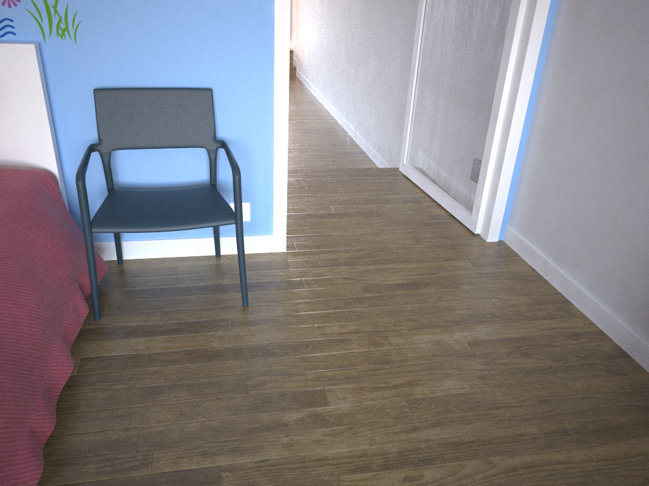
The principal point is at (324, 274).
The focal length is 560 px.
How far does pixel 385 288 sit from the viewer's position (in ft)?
7.02

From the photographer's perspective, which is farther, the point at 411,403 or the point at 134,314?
the point at 134,314

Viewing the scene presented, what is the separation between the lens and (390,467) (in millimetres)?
1374

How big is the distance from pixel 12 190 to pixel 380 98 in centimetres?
308

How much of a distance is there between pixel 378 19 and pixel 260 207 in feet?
8.51

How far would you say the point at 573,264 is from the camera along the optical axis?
2.11 m

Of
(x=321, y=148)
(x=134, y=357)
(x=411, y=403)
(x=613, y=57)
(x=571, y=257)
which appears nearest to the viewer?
(x=411, y=403)

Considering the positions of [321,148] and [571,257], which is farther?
[321,148]

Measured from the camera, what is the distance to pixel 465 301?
6.84 feet

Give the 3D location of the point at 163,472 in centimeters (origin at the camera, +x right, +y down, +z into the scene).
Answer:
(-38, 47, 133)

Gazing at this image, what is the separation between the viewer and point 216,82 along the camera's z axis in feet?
6.56

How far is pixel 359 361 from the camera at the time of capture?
5.69ft

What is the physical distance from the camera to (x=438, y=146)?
2897 mm

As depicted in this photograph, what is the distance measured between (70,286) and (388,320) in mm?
1029

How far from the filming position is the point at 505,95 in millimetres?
2311

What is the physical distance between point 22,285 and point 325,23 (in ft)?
17.2

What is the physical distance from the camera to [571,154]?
2081mm

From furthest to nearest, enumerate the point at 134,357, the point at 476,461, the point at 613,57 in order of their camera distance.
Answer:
the point at 613,57
the point at 134,357
the point at 476,461

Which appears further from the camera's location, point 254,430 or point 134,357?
point 134,357

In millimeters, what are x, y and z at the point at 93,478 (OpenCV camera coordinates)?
(-535, 475, 1300)

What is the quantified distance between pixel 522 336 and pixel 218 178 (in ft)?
4.12

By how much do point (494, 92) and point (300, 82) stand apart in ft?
17.4

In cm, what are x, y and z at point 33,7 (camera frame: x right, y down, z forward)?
(-92, -85, 178)
